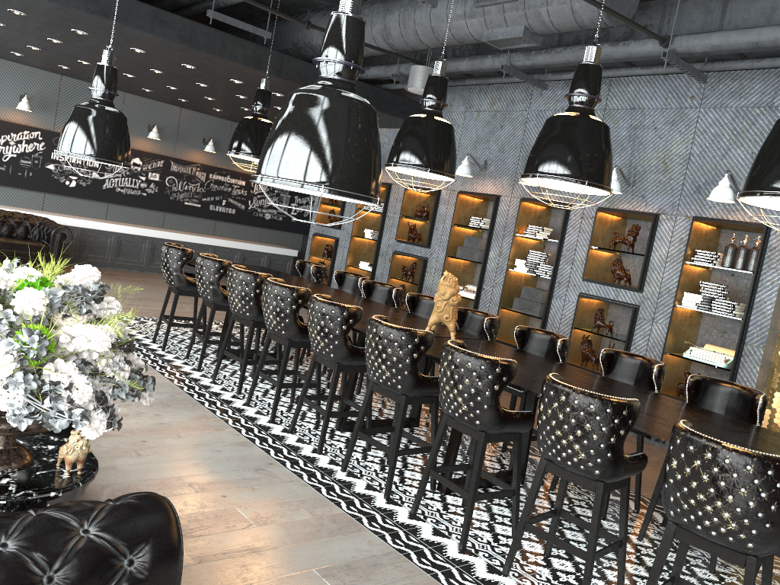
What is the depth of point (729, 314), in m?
6.588
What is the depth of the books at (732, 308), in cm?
661.9
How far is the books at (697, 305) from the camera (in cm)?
677.5
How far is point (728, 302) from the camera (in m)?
6.592
